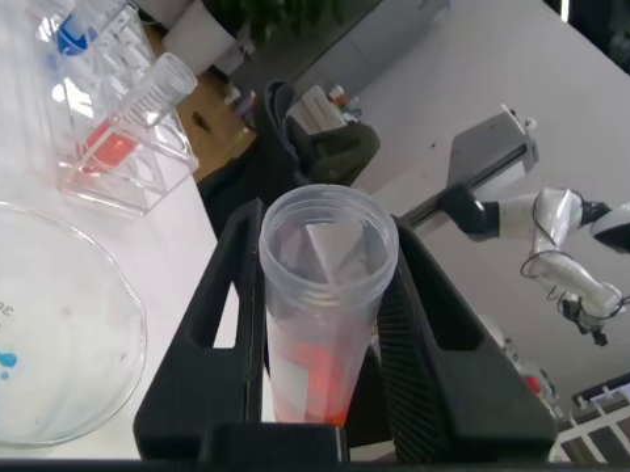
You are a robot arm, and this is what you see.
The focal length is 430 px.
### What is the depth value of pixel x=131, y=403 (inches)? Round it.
10 inches.

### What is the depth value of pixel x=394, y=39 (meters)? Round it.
3.33 meters.

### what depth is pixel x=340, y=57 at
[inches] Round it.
127 inches.

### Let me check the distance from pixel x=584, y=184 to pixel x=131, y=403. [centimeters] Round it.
311 centimeters.

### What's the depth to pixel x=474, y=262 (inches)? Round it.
117 inches.

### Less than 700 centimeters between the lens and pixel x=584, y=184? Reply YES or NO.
YES.

